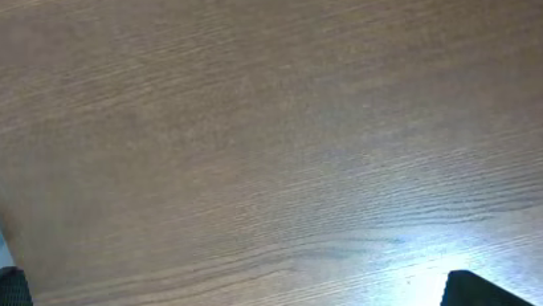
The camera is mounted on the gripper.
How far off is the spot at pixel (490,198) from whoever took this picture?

I'd say 38 cm.

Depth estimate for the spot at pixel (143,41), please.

Its depth is about 34 cm.

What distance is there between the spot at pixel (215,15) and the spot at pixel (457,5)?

roughly 20 cm

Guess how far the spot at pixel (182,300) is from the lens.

I'd say 37 cm.

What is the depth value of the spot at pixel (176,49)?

Around 35 cm.

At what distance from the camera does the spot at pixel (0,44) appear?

About 34 cm.

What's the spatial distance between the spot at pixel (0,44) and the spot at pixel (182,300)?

Just about 27 cm.

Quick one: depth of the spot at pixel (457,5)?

It's roughly 36 cm from the lens.

